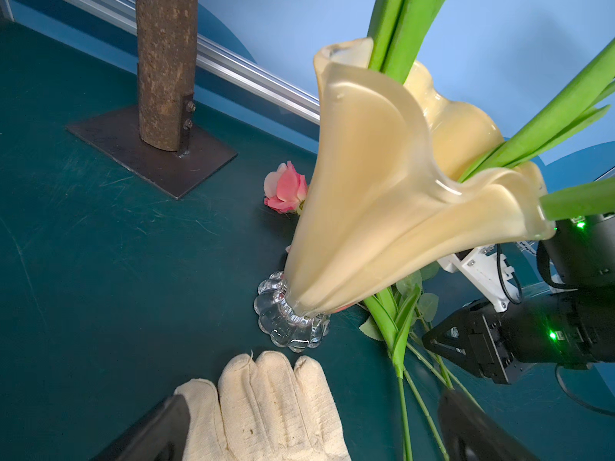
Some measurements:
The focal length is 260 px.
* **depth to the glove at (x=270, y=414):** 20.3 centimeters
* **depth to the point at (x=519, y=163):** 15.1 centimeters
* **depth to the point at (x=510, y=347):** 22.4 centimeters
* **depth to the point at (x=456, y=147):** 17.6 centimeters
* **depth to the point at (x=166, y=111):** 29.9 centimeters
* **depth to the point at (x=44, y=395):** 16.9 centimeters
